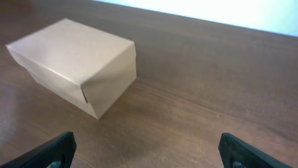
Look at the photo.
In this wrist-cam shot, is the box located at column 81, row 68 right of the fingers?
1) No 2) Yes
1)
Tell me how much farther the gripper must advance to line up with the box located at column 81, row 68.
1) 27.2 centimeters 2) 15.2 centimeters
2)
